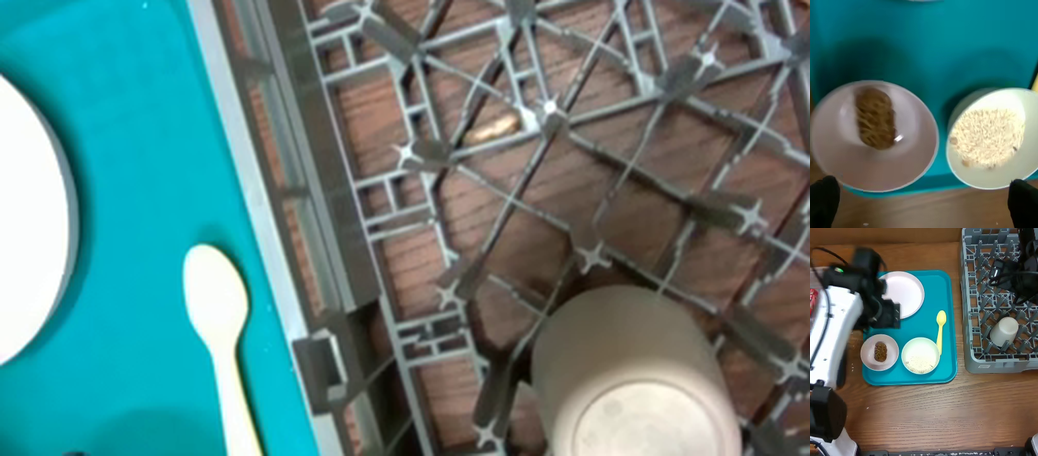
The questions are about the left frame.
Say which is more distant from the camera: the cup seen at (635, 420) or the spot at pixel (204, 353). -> The spot at pixel (204, 353)
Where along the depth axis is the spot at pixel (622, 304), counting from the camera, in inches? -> Around 10.0 in
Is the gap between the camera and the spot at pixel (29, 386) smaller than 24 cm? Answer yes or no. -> No
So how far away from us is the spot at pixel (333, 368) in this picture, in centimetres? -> Around 26.5 cm
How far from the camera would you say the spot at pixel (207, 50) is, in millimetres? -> Around 245 mm
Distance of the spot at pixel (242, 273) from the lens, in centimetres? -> Around 35.5 cm
